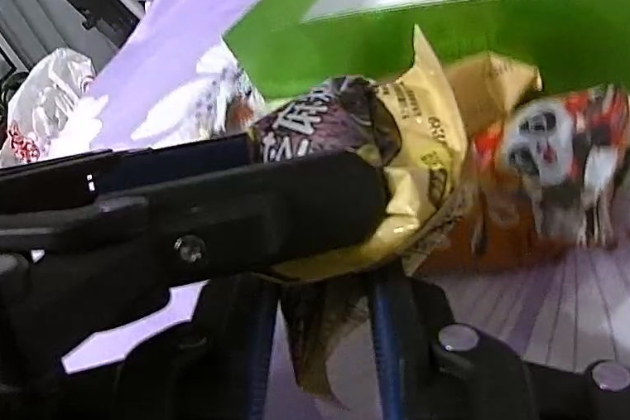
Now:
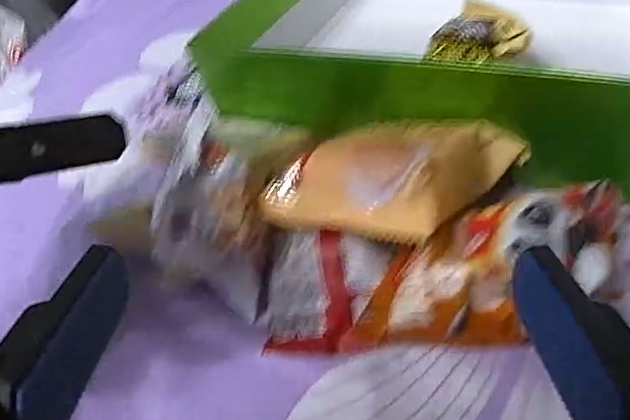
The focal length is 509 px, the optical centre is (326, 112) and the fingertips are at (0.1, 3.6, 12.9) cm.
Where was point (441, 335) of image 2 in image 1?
[465, 257]
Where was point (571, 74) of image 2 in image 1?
out of view
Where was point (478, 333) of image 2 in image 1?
[502, 252]
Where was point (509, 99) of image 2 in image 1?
[511, 25]
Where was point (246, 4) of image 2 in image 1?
out of view
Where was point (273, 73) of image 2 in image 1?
[306, 46]
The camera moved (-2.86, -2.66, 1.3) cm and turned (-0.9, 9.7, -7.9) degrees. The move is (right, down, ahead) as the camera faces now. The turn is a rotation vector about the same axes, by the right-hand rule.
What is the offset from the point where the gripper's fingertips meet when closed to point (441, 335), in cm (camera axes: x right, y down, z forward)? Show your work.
In image 1: (465, 257)
Lens distortion: significant, but it mostly cancels in the depth
Without the rotation = (465, 257) rotated by (0.9, -9.7, 7.9) degrees = (356, 256)
Shift in x = 356 - 441 = -85 px
Pixels from centre = 356 - 326 = 30 px
Depth = (focal length × move right - pixels from centre × move ahead) / shift = (509 × (-2.86) - 30 × 1.3) / (-85) = (-1455.74 - 39) / (-85) = -1494.74 / (-85) = 17.6 cm
Right of the camera ≈ 4.4 cm
Down from the camera ≈ 8.4 cm
Offset = (right, down, depth) - fingertips = (4.4, 8.4, 17.6) - (0.1, 3.6, 12.9) = (4.3, 4.8, 4.7) cm
Between the fingers? no
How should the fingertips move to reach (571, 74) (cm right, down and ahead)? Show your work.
In image 1: out of view, so can't triangulate
Depth by eye ≈ 18.2 cm
Right of the camera ≈ 9.6 cm
Down from the camera ≈ -1.5 cm
Offset = (right, down, depth) - fingertips = (9.6, -1.5, 18.2) - (0.1, 3.6, 12.9) = (9.5, -5.1, 5.3) cm
Between the fingers? no
